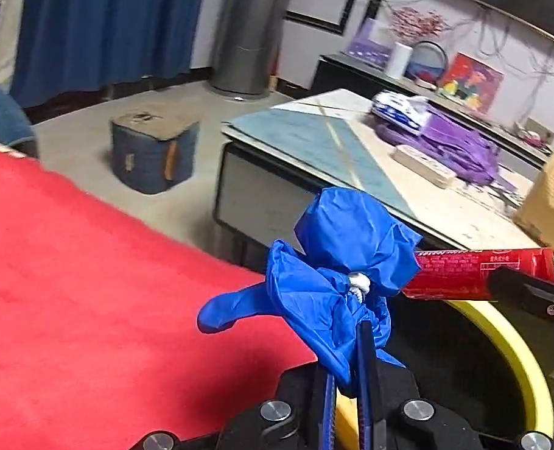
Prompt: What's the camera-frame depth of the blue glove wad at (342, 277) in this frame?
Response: 11.6 cm

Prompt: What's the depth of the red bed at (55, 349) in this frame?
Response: 17.4 cm

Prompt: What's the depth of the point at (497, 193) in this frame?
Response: 89.1 cm

